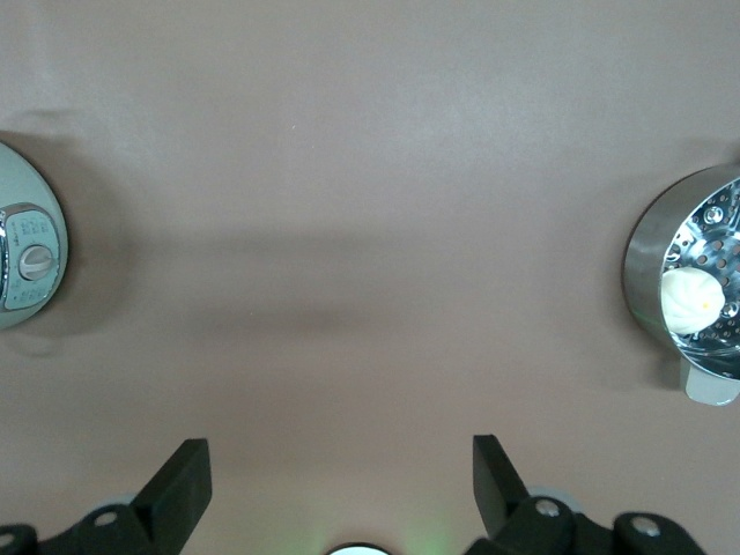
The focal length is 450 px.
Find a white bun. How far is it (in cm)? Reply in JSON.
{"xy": [694, 289], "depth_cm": 50.4}
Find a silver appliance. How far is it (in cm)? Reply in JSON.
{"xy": [23, 249], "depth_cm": 47.6}
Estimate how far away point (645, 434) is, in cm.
59.1
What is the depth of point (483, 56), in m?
0.50
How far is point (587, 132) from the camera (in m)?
0.51
